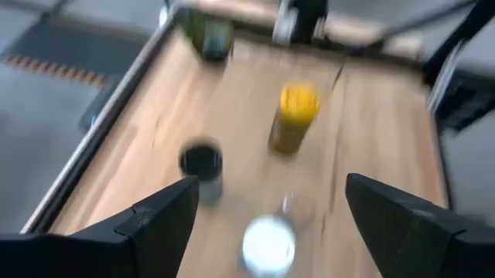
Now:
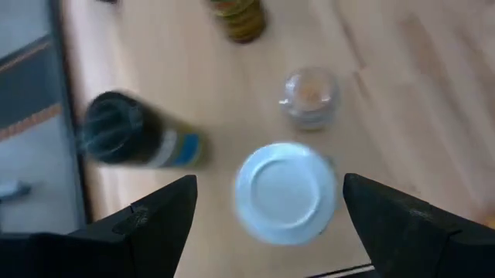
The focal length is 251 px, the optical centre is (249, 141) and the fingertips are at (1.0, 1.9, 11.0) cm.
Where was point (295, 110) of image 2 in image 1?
[285, 209]
